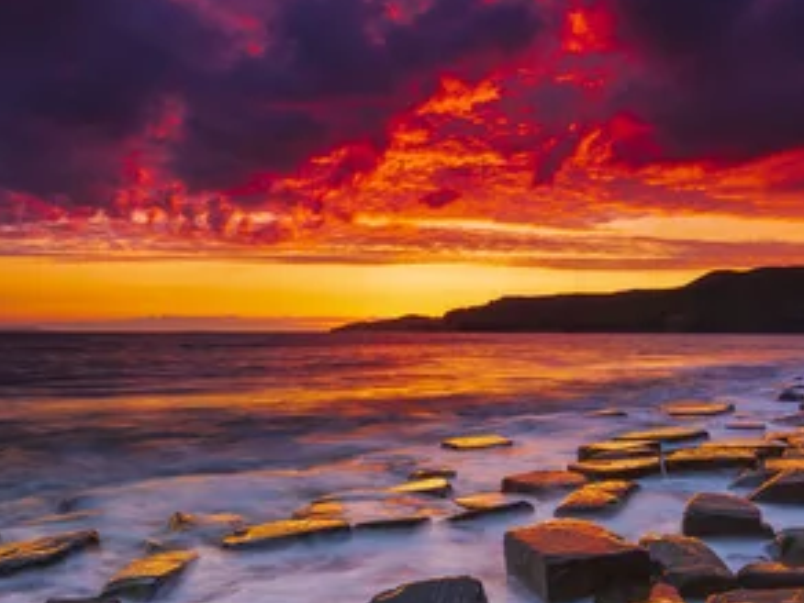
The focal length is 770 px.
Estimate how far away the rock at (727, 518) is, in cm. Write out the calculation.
Edge pixels: (681, 528), (771, 528)
Physical size ≈ 36.8 cm
Size in pixels = 771 - 681 = 90 px
Distance = focal length * physical size / size in pixels = 770 * 36.8 / 90 = 314.8 cm
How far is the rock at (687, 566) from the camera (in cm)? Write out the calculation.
Edge pixels: (639, 541), (735, 583)
Physical size ≈ 34.5 cm
Size in pixels = sqrt((735 - 639)^2 + (583 - 541)^2) = 105 px
Distance = focal length * physical size / size in pixels = 770 * 34.5 / 105 = 253.0 cm
